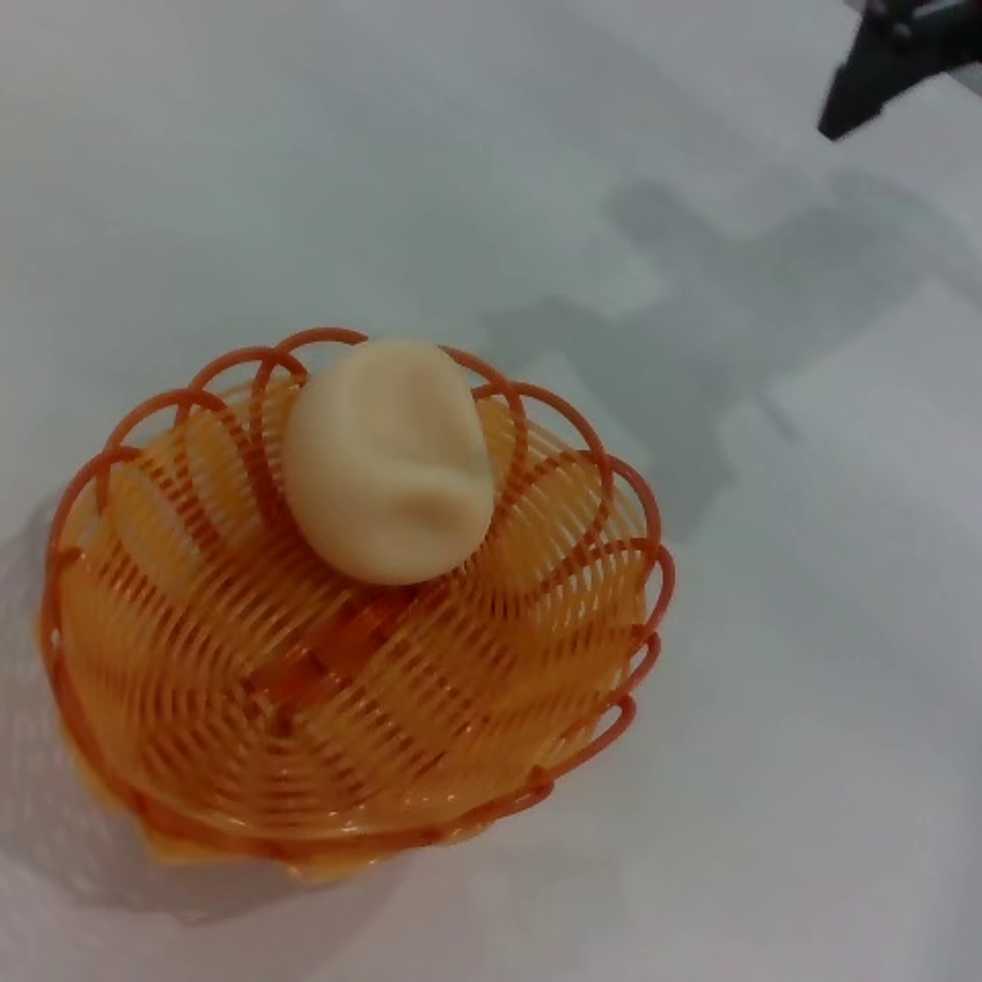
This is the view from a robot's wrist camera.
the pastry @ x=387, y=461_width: 5 cm
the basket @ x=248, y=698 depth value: 28 cm
